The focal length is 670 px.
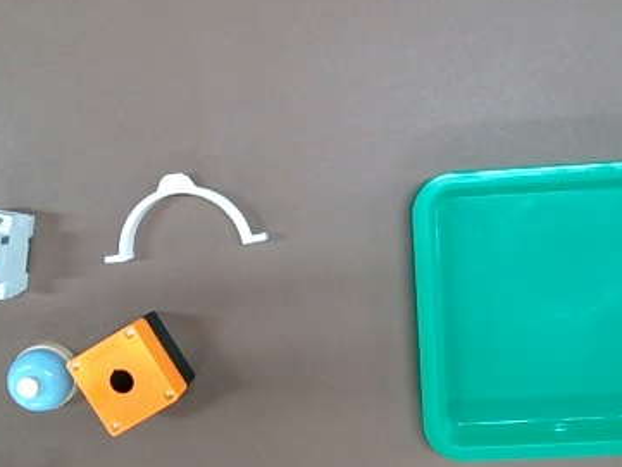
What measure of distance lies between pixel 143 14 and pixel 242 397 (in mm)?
368

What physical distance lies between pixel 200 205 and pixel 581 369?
38.7 cm

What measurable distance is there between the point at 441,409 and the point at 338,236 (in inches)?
7.25

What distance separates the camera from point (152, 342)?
596 mm

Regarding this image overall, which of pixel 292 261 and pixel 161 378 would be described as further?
pixel 292 261

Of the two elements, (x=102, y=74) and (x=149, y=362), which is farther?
(x=102, y=74)

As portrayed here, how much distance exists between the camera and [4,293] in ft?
2.008

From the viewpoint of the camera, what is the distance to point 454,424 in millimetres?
616

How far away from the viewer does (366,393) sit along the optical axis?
631mm

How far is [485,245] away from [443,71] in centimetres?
16.1

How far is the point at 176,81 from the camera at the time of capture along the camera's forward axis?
620mm

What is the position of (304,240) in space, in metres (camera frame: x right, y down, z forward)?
(-0.006, 0.007, 0.623)

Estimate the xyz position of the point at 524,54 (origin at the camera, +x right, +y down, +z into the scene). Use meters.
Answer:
(0.190, -0.159, 0.587)

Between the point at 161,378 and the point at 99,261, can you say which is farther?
the point at 99,261

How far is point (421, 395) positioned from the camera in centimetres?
62.5

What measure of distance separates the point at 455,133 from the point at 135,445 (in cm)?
43.1

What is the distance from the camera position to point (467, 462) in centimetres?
62.7

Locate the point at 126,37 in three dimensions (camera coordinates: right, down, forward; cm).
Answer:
(-16.8, -17.9, 62.1)

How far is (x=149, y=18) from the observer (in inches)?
24.30

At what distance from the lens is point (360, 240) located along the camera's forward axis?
0.618 metres

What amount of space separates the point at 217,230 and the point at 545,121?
314 mm
